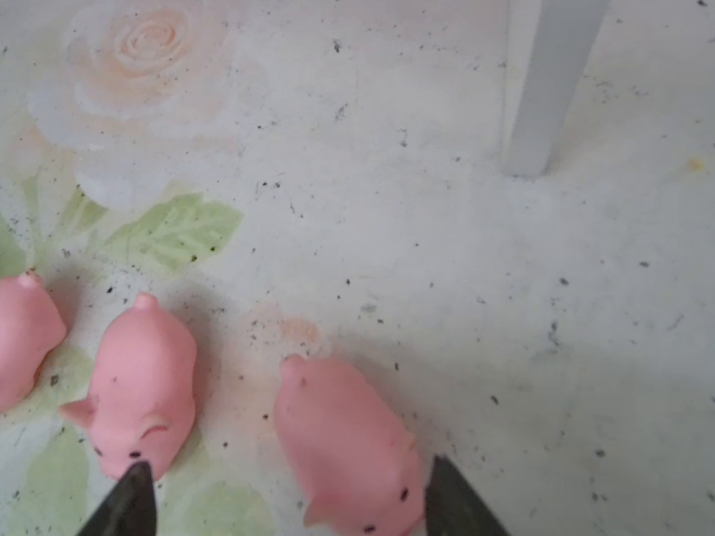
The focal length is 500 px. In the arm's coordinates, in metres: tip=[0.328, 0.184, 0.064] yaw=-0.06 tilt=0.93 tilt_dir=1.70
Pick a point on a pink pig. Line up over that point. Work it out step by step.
Pink pig: pixel (133, 412)
Where the gripper would land: (316, 482)
Error right in the picture ≈ -0.052 m
Error up in the picture ≈ 0.017 m
Picture right, in the arm's axes = (cos(yaw), sin(yaw)) = (cos(-0.06), sin(-0.06)) = (0.998, -0.060)
Picture up, in the arm's axes = (-sin(yaw), cos(yaw)) = (0.060, 0.998)
Move = error right · picture right + error up · picture up = -0.052 · (0.998, -0.060) + 0.017 · (0.060, 0.998) = (-0.051, 0.020) m
Goal = tip + move = (0.328, 0.184) + (-0.051, 0.020) = (0.277, 0.204) m
Distance to move = √((-0.051)² + 0.020²) = 0.055 m
Lined up already (within 0.02 m)? 0.055 ≥ 0.02, so no
